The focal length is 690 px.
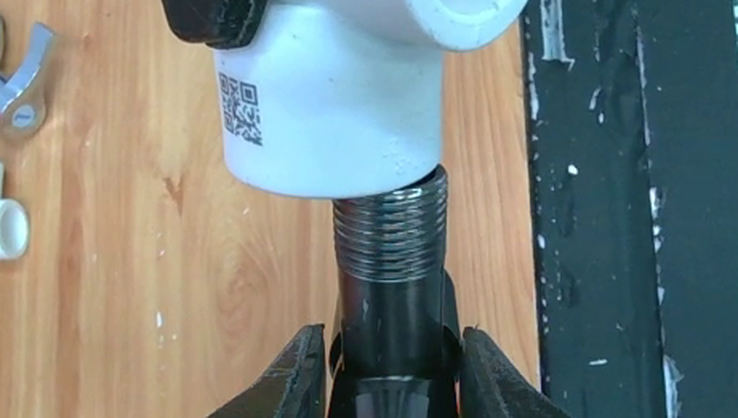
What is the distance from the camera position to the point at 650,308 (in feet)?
1.18

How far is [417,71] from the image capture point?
101 mm

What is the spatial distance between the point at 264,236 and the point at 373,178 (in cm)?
29.7

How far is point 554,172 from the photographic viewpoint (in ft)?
1.25

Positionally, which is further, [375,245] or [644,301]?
[644,301]

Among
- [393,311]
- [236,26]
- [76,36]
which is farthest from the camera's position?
[76,36]

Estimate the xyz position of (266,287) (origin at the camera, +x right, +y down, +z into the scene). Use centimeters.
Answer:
(-5.7, 4.4, 38.9)

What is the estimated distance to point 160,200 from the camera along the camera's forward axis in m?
0.41

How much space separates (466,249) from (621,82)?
12.8 centimetres

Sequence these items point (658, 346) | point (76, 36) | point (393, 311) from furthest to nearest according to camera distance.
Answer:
point (76, 36) > point (658, 346) > point (393, 311)

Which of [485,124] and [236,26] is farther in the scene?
[485,124]

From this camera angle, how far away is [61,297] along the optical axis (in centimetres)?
40.2

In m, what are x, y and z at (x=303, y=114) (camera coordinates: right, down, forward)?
(-0.009, -0.013, 0.101)

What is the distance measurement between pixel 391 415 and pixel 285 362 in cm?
2.0

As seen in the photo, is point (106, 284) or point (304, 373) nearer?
point (304, 373)

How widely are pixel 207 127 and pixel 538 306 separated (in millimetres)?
216

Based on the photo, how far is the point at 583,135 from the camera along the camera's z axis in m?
0.38

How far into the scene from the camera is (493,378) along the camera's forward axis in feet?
0.36

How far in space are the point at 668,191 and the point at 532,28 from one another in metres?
0.12

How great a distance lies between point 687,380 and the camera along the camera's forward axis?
0.35 meters

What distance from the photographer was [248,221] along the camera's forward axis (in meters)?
0.40

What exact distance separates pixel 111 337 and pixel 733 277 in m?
0.34

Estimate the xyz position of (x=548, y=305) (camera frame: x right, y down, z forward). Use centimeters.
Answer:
(9.7, 5.2, 36.7)
